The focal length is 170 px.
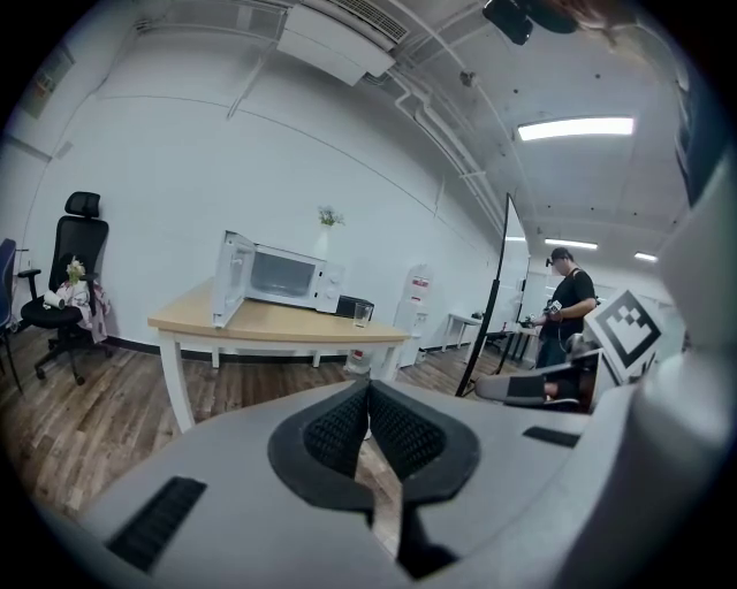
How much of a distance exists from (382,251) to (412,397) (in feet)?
6.426

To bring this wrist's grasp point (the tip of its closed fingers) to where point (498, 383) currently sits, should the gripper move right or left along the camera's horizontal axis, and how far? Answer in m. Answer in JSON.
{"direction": "right", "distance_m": 0.099}

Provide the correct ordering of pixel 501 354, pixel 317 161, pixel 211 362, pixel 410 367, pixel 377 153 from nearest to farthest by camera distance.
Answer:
pixel 211 362 < pixel 317 161 < pixel 377 153 < pixel 410 367 < pixel 501 354

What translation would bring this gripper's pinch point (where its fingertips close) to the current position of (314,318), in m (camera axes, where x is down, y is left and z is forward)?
(0.051, 0.237, 0.641)

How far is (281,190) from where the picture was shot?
1243 mm

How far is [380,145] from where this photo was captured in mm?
1668

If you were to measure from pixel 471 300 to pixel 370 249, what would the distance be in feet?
9.619

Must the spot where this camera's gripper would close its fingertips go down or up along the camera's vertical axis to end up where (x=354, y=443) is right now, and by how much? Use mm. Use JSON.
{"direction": "down", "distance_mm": 34}

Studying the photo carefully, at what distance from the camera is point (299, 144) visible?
1.222 meters

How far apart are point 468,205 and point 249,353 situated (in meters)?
4.087

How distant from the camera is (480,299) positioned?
12.691 ft

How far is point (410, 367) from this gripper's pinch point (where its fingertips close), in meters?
2.359

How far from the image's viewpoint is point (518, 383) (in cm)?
10.3

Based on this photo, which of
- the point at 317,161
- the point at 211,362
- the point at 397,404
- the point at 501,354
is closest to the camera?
the point at 397,404

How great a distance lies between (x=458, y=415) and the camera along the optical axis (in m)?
0.061

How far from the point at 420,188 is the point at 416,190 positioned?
11.2cm

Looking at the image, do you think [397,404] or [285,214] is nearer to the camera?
[397,404]

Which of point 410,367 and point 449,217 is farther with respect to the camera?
point 449,217

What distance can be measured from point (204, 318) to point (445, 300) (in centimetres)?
312.5

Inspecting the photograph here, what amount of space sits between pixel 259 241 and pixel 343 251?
2.528ft

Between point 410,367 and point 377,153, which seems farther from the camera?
point 410,367

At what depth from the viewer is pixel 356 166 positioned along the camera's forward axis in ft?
5.157

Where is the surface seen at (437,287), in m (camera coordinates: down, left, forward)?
(-0.126, -1.142, 2.702)

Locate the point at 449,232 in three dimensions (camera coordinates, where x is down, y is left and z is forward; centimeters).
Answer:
(-103.6, -138.7, 265.5)

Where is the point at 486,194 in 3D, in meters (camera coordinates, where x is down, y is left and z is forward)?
(-1.667, -1.996, 2.326)

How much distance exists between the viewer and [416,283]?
7.068 feet

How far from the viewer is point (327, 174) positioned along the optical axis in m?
1.430
